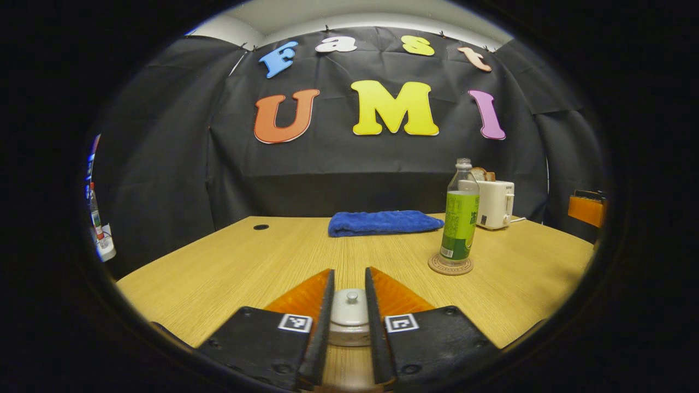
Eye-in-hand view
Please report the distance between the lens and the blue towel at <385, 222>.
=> Looks like 19.1 inches.
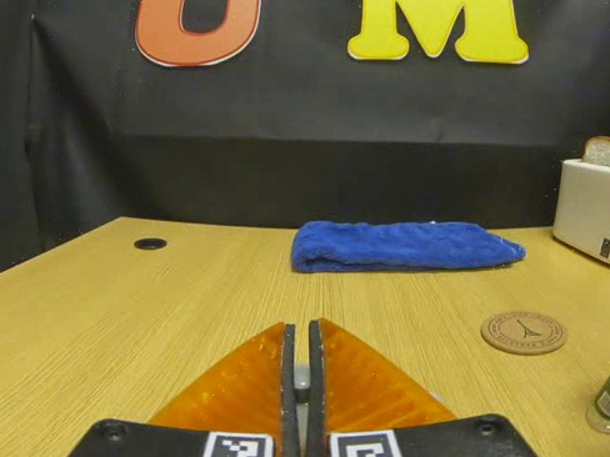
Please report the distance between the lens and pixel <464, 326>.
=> Looks like 15.0 inches.
